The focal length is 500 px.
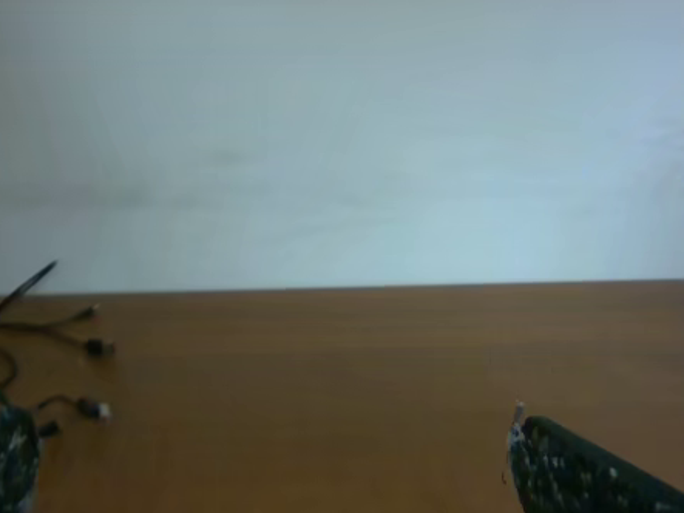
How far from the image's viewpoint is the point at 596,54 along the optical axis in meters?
0.595

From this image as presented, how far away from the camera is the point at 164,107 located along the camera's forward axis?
548 mm

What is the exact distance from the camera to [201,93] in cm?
54.8

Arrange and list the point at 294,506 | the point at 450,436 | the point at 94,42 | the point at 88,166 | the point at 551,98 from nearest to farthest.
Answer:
1. the point at 294,506
2. the point at 450,436
3. the point at 94,42
4. the point at 88,166
5. the point at 551,98

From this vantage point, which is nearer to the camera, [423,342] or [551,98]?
[423,342]

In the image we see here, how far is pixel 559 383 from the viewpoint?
1.576ft

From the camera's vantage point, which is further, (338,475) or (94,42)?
(94,42)

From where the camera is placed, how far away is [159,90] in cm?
54.0

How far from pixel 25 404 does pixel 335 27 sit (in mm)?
484

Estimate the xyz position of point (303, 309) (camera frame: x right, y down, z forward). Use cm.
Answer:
(-4.7, 6.3, 59.7)

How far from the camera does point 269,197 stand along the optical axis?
602 millimetres

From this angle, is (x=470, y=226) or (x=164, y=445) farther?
(x=470, y=226)

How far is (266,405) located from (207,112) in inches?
13.06

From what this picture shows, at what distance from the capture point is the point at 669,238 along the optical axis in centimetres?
69.7

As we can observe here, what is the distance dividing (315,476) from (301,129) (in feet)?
1.239

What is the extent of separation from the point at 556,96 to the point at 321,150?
10.90 inches

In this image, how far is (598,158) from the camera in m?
0.641

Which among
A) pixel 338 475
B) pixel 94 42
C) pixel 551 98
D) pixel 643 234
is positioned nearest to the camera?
pixel 338 475

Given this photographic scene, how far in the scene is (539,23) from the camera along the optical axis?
1.883 ft

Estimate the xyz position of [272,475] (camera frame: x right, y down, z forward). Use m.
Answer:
(-0.050, 0.157, 0.356)

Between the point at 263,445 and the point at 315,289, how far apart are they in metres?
0.287

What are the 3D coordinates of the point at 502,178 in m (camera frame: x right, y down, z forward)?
(0.193, -0.095, 0.635)

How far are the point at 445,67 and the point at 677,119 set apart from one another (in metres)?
0.291
